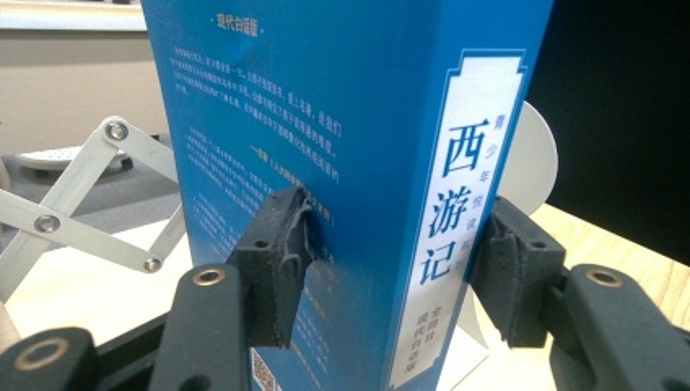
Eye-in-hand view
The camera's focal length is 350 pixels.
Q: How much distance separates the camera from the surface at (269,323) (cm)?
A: 7
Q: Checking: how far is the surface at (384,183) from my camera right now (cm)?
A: 7
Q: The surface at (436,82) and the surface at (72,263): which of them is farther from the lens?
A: surface at (72,263)
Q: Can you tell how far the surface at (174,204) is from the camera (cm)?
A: 151
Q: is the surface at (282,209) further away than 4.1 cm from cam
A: yes
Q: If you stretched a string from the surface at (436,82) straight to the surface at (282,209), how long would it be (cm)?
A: 5
